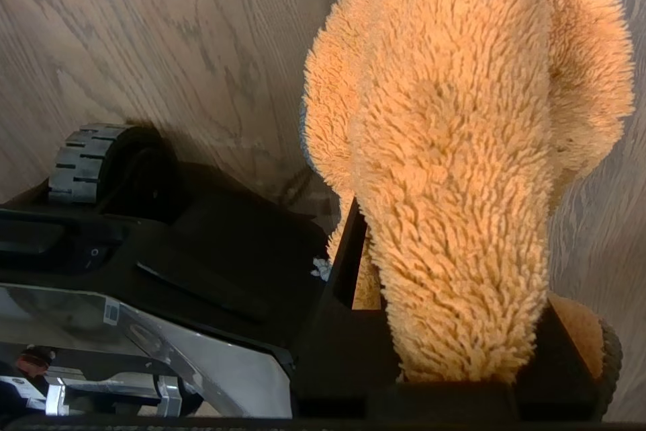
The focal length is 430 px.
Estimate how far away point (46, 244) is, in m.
0.34
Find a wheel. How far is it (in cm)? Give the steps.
Position in the image: (97, 150)
Endpoints: (76, 132), (117, 184)
Size in the image = √((117 − 76)² + (184 − 132)²) = 66 px
Physical size ≈ 6.7 cm
Depth = focal length × physical size ÷ size in the image = 430 × 6.7 ÷ 66 = 43.7 cm
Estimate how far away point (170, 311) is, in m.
0.33
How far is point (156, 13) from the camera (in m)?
0.42
